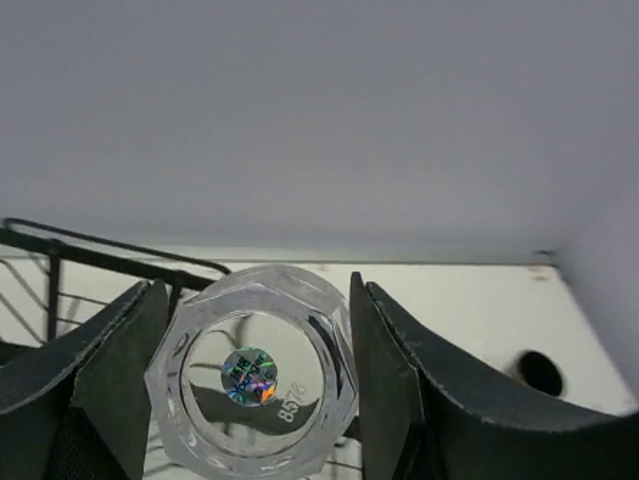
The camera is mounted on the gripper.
What's the as-the-crow-flies distance from the surface at <53, 329> to the surface at <135, 388> in cm? Round it. Number only.
40
The surface at <596, 10> farther than the surface at <53, 329> by in cm? Round it. Number only.
15
Determine whether the surface at <421, 381> is positioned farther from the camera than the surface at <32, 293>.
No.
